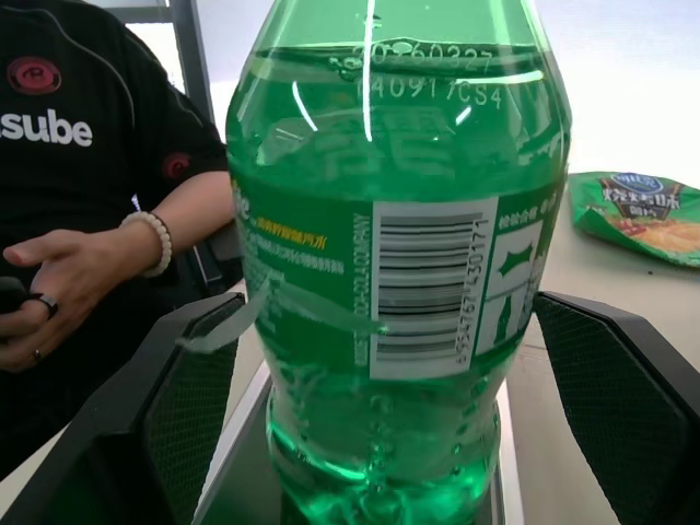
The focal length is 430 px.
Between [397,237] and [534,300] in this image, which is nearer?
[397,237]

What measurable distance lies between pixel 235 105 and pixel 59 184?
539 millimetres

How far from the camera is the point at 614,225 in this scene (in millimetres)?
383

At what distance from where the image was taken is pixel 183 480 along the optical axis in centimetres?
6.8

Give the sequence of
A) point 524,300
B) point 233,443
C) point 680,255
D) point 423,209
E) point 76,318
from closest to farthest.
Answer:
point 423,209, point 524,300, point 233,443, point 680,255, point 76,318

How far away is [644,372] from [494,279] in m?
0.026

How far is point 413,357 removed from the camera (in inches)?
2.96

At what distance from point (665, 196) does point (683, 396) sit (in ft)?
1.559

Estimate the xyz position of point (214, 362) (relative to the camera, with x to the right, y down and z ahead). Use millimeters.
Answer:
(-25, 18, 80)

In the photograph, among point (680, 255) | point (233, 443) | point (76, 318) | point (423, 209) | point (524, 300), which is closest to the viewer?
point (423, 209)

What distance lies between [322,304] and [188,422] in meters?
0.029

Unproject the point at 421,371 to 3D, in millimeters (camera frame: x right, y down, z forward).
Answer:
(13, 19, 77)

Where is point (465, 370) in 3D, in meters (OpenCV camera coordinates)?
(0.022, 0.020, 0.082)

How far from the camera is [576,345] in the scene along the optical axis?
82 mm

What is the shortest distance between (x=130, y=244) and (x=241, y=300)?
1.429ft

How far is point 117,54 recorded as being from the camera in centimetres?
55.6

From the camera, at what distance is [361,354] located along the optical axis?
7.5cm

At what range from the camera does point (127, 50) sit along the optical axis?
1.873ft

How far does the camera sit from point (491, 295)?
7.5 centimetres

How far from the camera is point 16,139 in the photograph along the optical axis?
0.474 metres

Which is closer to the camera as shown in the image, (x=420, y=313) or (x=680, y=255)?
(x=420, y=313)

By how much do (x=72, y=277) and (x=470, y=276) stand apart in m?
0.444

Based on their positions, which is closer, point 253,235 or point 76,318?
point 253,235
